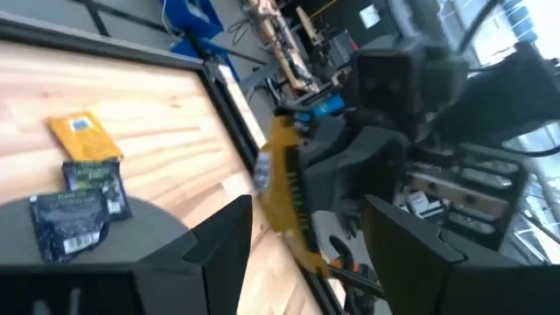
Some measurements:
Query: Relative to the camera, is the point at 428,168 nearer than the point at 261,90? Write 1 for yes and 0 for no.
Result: 1
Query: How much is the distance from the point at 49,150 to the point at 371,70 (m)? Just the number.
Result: 0.339
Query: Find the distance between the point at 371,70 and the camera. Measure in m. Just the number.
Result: 0.198
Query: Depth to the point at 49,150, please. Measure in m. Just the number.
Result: 0.306
